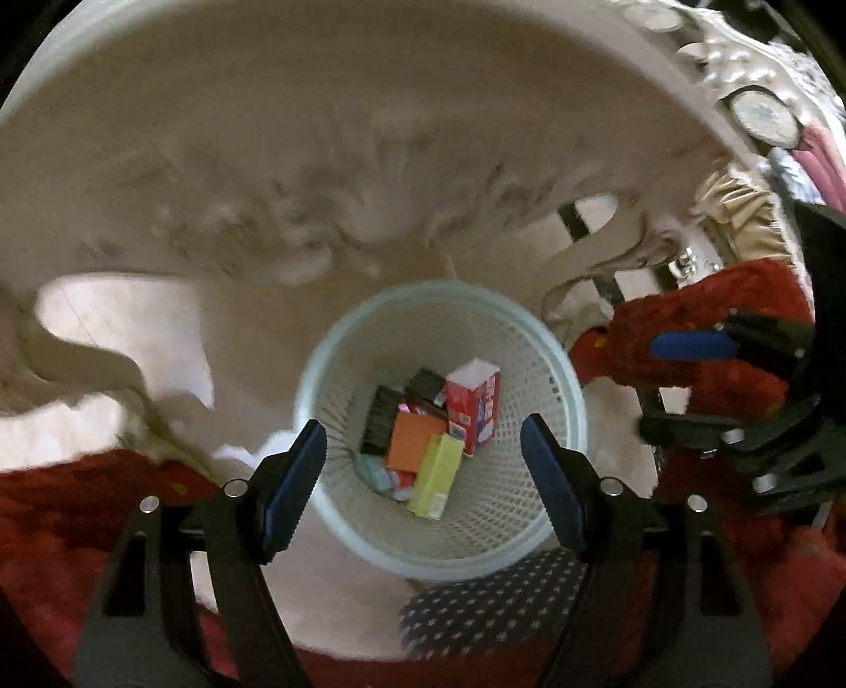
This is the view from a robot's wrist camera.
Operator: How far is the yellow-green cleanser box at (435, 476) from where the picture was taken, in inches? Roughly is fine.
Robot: Approximately 13 inches.
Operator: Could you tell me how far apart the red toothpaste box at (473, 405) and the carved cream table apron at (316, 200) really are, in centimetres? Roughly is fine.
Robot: It comes to 26 centimetres.
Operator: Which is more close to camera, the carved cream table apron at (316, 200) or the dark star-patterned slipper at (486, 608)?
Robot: The carved cream table apron is in front.
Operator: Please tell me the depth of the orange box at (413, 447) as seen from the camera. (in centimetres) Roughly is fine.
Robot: Estimated at 35 centimetres.
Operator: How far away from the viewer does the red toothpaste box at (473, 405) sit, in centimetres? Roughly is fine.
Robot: The red toothpaste box at (473, 405) sits about 34 centimetres away.
